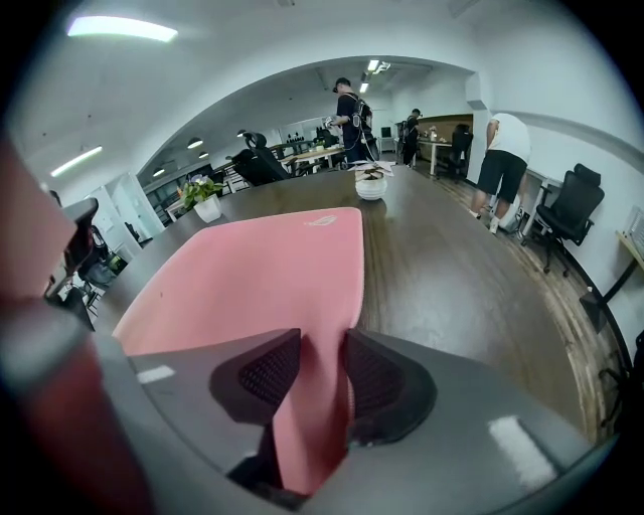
The z-distance from the camera to the surface at (359, 142) is 163.2 cm.
The straight-line distance between the mat seen at (253, 266) and the surface at (299, 241) is 7.3 cm.
The estimated depth of the surface at (339, 157) from the camera is 311.9 cm.
By my estimate, the surface at (327, 393) is 7.9 cm from the camera.
The mat seen at (253, 266) lies at roughly 19.4 cm from the camera.
